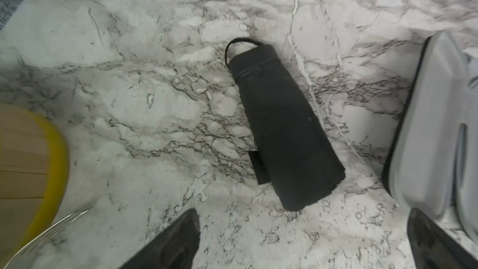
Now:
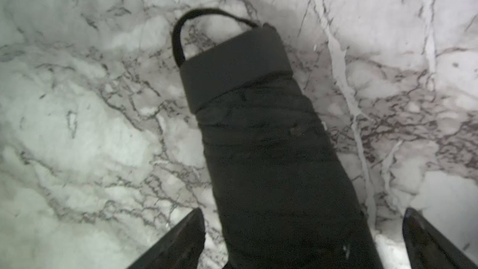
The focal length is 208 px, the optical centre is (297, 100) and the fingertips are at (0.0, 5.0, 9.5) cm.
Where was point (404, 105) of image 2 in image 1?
[331, 79]
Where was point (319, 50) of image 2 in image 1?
[291, 59]
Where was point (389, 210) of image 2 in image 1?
[330, 125]
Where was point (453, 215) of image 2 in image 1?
[358, 124]
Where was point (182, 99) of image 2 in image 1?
[221, 83]
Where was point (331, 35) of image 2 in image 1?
[296, 52]
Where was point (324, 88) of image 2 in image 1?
[295, 74]
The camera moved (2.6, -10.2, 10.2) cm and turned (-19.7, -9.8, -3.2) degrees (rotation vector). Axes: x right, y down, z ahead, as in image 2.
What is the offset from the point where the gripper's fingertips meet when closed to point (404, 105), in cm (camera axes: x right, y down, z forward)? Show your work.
In image 1: (331, 79)
Lens distortion: small
Corrected for the turn = (331, 79) rotated by (19.7, 9.8, 3.2) degrees = (378, 1)
Shift in y = 1 − 105 = -104 px
Pixels from centre = 1 − 100 = -99 px
Depth = (focal length × move down − pixels from centre × move ahead) ÷ shift = (208 × (-10.2) − (-99) × 10.2) ÷ (-104) = (-2121.6 − (-1009.8)) ÷ (-104) = -1111.8 ÷ (-104) = 10.7 cm
Right of the camera = (x − centre x) × depth ÷ focal length = (404 − 297) × 10.7 ÷ 208 = 5.5 cm
Down from the camera = (y − centre y) × depth ÷ focal length = (105 − 100) × 10.7 ÷ 208 = 0.3 cm
Offset = (right, down, depth) − fingertips = (5.5, 0.3, 10.7) − (0.0, 5.0, 9.5) = (5.5, -4.7, 1.2) cm
Between the fingers? no
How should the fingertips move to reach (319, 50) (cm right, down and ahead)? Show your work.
In image 1: (291, 59)
Lens distortion: small
Corrected for the turn = (291, 59) rotated by (19.7, 9.8, 3.2) degrees = (334, -25)
Shift in y = -25 − 50 = -75 px
Pixels from centre = -25 − 100 = -125 px
Depth = (focal length × move down − pixels from centre × move ahead) ÷ shift = (208 × (-10.2) − (-125) × 10.2) ÷ (-75) = (-2121.6 − (-1275)) ÷ (-75) = -846.6 ÷ (-75) = 11.3 cm
Right of the camera ≈ 1.2 cm
Down from the camera ≈ -2.5 cm
Offset = (right, down, depth) − fingertips = (1.2, -2.5, 11.3) − (0.0, 5.0, 9.5) = (1.2, -7.5, 1.8) cm
Between the fingers? no
